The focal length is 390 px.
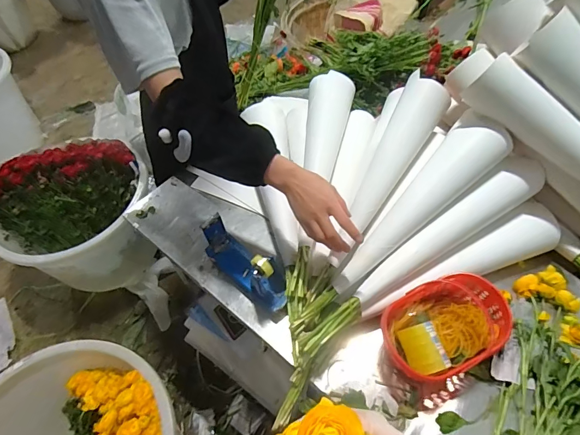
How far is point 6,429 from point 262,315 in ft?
2.769

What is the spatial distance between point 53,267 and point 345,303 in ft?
4.005

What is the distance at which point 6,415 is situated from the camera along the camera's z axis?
1027 millimetres

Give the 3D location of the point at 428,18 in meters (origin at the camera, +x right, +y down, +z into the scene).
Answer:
(0.484, -0.693, 1.351)

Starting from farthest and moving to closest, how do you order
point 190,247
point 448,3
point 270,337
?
point 448,3 → point 190,247 → point 270,337

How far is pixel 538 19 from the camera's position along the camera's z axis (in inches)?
26.08

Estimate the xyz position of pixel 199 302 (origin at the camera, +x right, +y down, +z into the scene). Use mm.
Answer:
(-282, 265, 1210)

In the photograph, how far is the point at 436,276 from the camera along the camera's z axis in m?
0.681

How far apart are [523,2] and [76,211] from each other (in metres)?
1.555

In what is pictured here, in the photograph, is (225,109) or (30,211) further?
(30,211)

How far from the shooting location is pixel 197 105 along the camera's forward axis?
59.7 centimetres

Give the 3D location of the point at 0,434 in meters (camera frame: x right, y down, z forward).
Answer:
(-0.757, 0.566, 1.014)

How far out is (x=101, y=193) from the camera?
1.477 meters

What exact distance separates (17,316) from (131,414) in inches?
40.55

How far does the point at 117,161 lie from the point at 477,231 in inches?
48.79

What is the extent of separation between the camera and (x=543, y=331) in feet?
2.168

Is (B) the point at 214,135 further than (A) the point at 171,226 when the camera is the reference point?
No

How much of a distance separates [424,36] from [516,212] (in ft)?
1.668

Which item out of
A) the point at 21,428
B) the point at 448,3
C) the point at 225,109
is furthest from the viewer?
the point at 448,3

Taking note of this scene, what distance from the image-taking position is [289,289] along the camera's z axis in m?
0.692

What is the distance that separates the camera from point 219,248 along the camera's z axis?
0.783m

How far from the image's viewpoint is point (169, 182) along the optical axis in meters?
0.958

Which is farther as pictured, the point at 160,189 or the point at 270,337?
the point at 160,189
